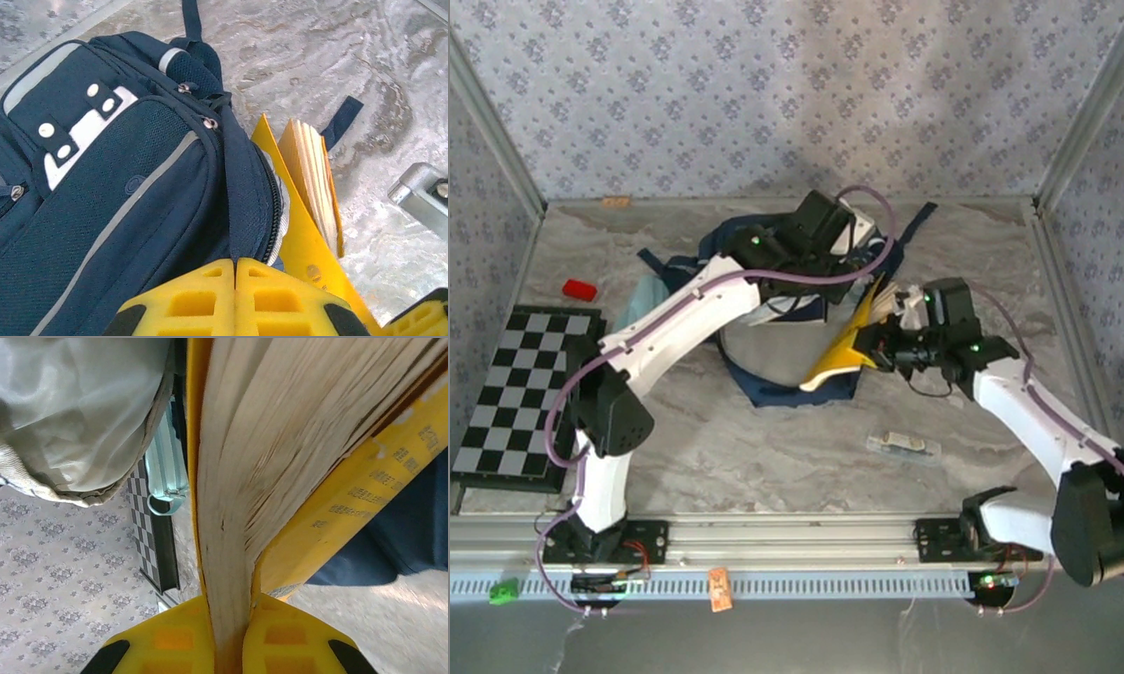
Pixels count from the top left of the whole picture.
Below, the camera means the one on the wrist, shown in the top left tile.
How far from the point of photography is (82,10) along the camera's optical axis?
426 mm

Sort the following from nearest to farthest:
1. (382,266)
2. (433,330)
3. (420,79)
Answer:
(433,330) → (382,266) → (420,79)

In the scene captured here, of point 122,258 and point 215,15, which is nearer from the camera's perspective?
point 122,258

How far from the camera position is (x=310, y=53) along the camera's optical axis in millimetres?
396

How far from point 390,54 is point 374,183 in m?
0.193

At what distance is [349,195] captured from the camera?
338mm

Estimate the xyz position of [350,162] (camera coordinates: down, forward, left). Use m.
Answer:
(-0.006, 0.349, -0.158)

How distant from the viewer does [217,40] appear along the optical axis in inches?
15.98

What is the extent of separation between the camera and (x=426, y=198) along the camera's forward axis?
116mm

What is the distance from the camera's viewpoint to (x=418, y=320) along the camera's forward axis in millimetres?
147

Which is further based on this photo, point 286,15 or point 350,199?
point 286,15

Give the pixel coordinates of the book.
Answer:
(313,204)

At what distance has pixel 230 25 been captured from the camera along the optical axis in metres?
0.413

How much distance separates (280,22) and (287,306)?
427mm

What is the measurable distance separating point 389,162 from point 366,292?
15.7 centimetres

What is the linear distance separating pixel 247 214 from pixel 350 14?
1.412 ft

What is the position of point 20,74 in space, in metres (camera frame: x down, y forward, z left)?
(-0.134, 0.405, 0.289)

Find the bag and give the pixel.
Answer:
(102, 190)

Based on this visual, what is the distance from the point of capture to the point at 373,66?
0.387 meters
